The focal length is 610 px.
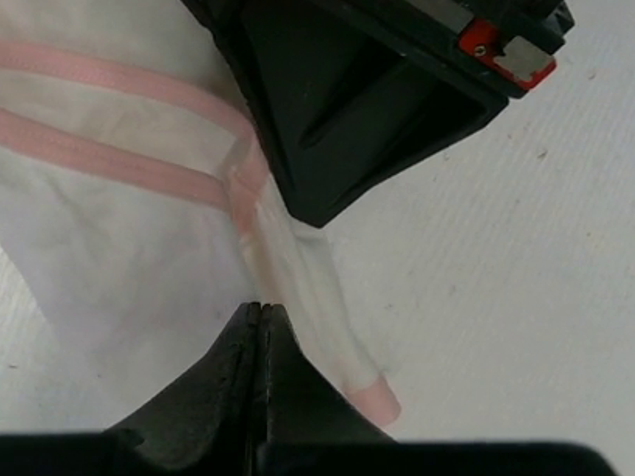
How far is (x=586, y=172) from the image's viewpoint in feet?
0.723

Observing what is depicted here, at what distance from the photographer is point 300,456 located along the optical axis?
0.034 m

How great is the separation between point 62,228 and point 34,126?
31mm

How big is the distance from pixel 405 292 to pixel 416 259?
1.2 centimetres

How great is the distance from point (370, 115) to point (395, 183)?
0.183 feet

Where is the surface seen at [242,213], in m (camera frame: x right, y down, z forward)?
(-0.024, -0.008, 0.191)

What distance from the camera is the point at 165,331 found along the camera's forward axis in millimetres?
197

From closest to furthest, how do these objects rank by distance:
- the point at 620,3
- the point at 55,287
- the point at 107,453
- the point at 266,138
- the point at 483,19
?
the point at 107,453 → the point at 483,19 → the point at 266,138 → the point at 55,287 → the point at 620,3

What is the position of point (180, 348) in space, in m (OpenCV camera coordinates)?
(-0.045, 0.036, 0.200)

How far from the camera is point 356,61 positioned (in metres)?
0.138

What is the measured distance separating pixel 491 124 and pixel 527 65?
0.323 ft

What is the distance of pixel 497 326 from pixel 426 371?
3.1cm

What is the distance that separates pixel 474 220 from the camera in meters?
0.214

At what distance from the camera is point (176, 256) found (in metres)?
0.190

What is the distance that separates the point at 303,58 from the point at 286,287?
0.086m

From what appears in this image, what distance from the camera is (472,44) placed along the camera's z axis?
0.109 m

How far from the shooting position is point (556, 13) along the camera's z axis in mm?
108

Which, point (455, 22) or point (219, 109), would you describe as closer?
point (455, 22)

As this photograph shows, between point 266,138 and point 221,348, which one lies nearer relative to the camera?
point 221,348

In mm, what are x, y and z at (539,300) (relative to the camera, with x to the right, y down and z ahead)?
(83, 23, 229)

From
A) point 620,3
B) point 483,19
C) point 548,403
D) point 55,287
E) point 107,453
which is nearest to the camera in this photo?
point 107,453

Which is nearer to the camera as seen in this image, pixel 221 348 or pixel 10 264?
pixel 221 348

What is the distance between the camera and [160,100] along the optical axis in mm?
176
